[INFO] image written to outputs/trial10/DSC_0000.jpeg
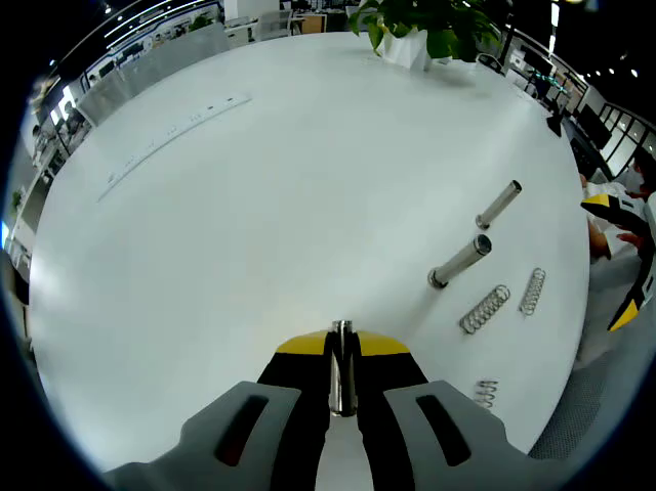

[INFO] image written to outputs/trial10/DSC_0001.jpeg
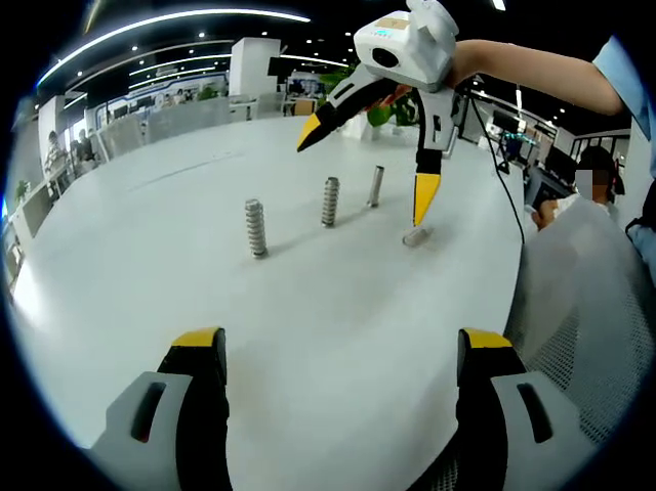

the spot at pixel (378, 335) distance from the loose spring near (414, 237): 5.3 in
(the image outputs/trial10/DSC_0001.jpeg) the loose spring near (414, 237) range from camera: 9.7 in
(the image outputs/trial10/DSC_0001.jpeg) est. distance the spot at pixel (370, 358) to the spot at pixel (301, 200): 9.1 in
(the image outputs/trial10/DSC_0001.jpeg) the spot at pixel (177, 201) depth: 10.9 in
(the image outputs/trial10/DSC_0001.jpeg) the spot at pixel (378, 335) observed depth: 6.0 in
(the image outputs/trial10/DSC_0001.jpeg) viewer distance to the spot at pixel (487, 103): 151.4 in
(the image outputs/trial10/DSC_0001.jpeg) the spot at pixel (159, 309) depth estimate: 5.4 in
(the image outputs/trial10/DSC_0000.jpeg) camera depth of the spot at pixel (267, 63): 15.1 in
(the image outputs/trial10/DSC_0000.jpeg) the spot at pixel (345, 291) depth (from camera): 5.7 in
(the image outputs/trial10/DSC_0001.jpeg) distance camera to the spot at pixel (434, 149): 6.3 in
